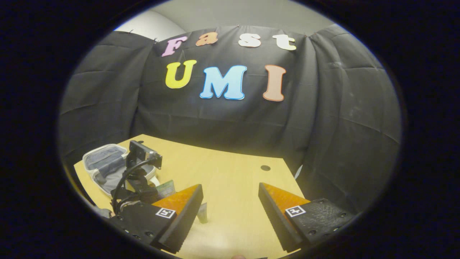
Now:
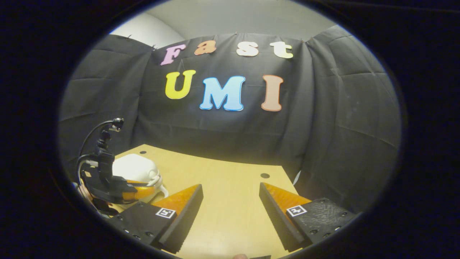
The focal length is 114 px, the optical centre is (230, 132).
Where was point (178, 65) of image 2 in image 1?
[179, 56]
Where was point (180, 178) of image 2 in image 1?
[176, 168]
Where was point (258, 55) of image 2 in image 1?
[260, 46]
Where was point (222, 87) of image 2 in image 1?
[223, 76]
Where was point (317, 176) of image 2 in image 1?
[319, 170]
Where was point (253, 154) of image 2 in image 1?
[253, 145]
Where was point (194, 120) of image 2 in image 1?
[194, 109]
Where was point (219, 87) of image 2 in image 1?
[220, 76]
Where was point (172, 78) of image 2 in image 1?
[173, 68]
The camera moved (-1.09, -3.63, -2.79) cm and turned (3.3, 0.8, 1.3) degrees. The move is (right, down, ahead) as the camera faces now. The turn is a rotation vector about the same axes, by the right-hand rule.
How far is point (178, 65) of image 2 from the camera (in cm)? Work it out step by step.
Same point in image 1: (179, 56)
Lens distortion: too large to triangulate
Estimated depth ≈ 82.8 cm
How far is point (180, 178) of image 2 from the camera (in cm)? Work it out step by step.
Same point in image 1: (176, 168)
Lens distortion: too large to triangulate
Estimated depth ≈ 49.2 cm
